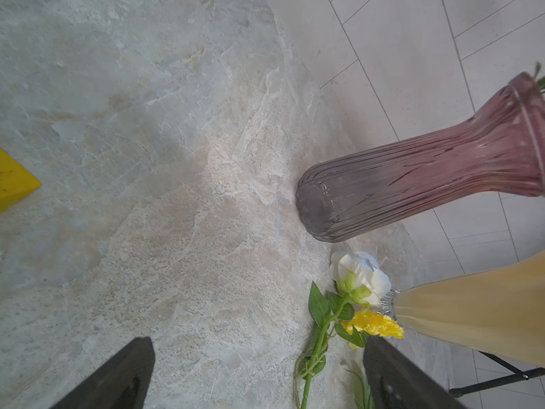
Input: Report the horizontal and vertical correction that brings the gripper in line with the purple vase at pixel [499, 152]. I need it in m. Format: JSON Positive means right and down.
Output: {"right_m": 0.203, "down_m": -0.044}
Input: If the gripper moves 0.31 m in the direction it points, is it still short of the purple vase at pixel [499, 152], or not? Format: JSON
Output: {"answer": false}
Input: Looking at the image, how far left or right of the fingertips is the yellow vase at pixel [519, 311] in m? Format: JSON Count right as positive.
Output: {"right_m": 0.294}
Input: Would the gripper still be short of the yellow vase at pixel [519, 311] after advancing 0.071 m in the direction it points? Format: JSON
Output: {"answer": true}
